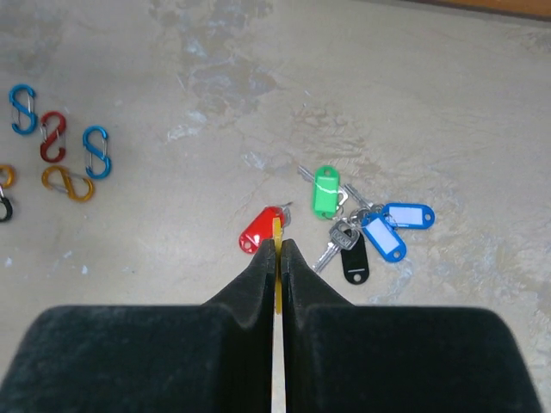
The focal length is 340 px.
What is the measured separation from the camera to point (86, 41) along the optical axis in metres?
0.338

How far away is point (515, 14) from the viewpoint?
0.333m

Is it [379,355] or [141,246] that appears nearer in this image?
[379,355]

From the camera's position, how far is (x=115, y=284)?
29.8 centimetres

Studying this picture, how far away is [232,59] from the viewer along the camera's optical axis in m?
0.331

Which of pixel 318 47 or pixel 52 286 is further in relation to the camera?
pixel 318 47

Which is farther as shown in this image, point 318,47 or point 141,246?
point 318,47

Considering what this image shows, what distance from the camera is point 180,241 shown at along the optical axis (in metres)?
0.303

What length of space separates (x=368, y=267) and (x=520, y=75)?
0.239 meters

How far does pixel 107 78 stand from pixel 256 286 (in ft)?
1.075

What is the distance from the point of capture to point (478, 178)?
0.307 m

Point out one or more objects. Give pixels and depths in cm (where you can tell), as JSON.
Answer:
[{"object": "green tag", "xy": [324, 191], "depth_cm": 30.3}, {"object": "thin yellow tag", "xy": [277, 288]}, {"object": "red tag", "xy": [261, 231], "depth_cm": 30.0}, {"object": "black tag", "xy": [354, 263], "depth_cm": 29.4}]

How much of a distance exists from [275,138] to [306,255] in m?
0.113

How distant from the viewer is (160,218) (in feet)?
1.007

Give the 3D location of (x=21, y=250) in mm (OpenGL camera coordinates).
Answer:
(-237, -36, -304)

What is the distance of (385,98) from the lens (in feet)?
1.055

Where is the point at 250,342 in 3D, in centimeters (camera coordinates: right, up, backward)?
(-0.4, -1.8, -4.6)

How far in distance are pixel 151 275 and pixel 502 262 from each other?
0.311 m
